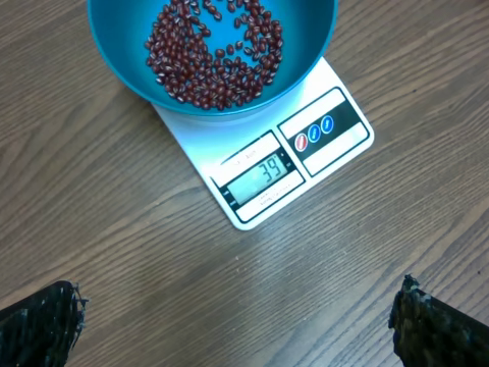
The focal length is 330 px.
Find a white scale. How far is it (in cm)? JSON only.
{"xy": [264, 152], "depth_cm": 28.9}
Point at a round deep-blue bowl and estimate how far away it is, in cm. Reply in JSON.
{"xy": [121, 18], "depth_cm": 24.9}
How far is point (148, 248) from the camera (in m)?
0.297
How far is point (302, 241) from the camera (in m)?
0.300
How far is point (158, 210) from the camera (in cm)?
30.2
